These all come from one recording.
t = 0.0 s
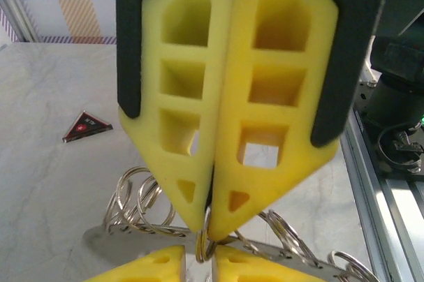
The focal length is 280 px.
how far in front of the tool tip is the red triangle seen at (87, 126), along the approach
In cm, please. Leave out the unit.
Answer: 30.9
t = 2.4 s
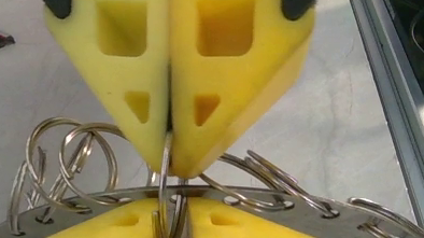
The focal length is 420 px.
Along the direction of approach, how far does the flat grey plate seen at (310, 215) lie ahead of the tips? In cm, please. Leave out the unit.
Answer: 1.4
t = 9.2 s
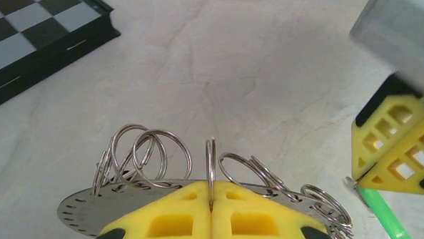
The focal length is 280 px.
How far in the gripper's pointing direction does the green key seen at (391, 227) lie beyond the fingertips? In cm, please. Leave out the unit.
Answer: 3.9
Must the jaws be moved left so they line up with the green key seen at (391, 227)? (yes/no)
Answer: no
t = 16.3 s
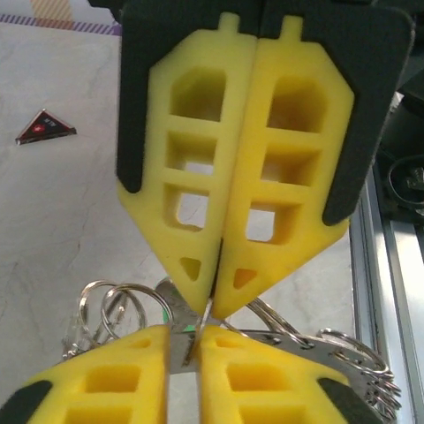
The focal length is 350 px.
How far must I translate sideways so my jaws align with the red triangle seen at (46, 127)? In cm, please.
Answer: left by 16.1
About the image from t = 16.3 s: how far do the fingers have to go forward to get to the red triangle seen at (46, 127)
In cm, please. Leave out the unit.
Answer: 35.4
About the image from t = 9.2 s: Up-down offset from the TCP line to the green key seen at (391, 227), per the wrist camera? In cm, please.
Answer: down by 6.6
